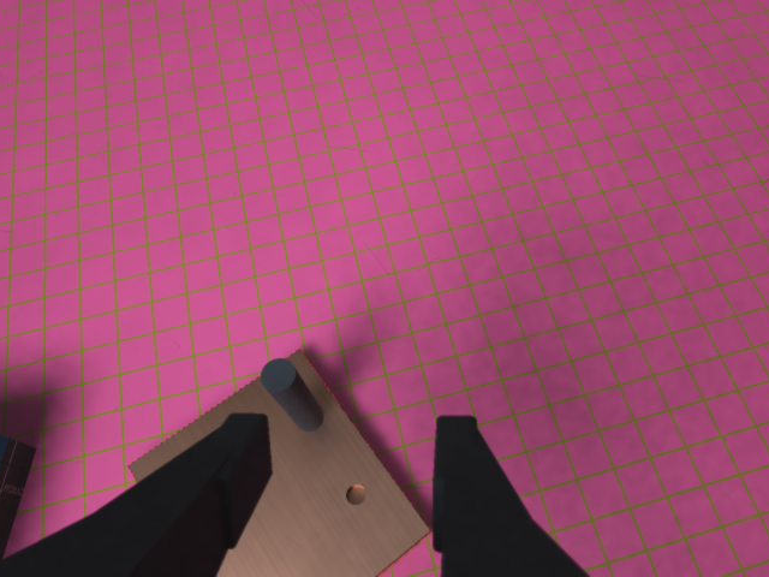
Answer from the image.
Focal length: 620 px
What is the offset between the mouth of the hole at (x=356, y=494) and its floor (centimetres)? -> 0.6
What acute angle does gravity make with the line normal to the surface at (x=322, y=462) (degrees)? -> 0
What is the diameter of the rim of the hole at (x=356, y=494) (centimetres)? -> 0.8
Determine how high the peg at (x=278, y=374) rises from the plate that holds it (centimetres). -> 5.3
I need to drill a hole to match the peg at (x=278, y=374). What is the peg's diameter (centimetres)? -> 1.1
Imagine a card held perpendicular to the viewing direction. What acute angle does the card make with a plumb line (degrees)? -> 63
